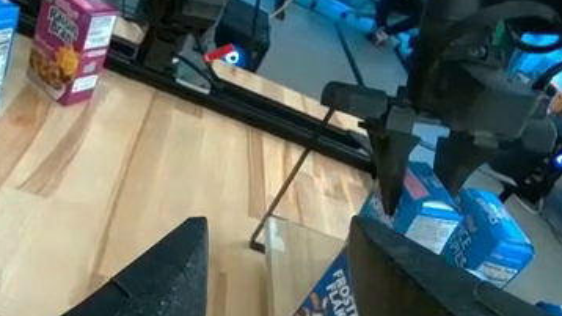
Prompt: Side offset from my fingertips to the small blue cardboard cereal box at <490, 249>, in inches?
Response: Close to 7.5 inches to the right.

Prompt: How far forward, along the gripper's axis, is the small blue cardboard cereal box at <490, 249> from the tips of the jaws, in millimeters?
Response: 262 millimeters ahead.

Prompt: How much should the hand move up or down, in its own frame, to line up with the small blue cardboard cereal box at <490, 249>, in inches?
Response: It's 6.2 inches down in the gripper's frame.

